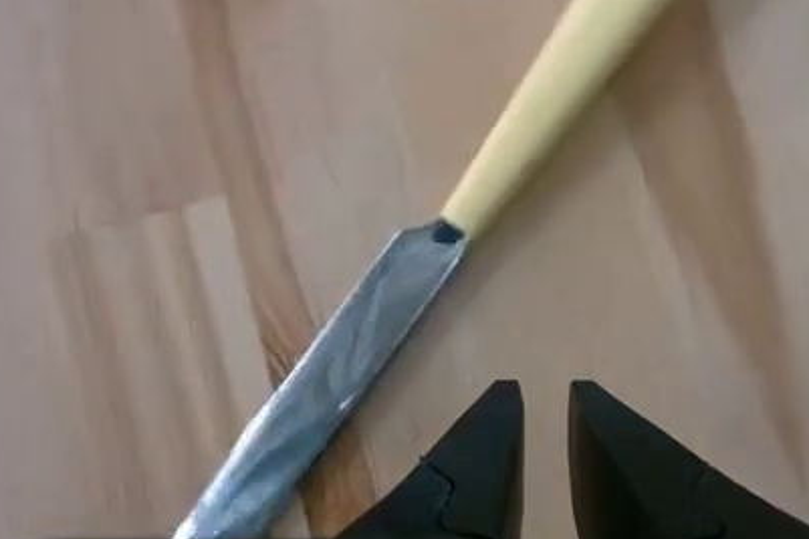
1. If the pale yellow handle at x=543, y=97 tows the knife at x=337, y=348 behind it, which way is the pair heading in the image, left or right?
Right.
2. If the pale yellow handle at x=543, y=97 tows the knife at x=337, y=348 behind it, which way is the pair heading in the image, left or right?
Right.
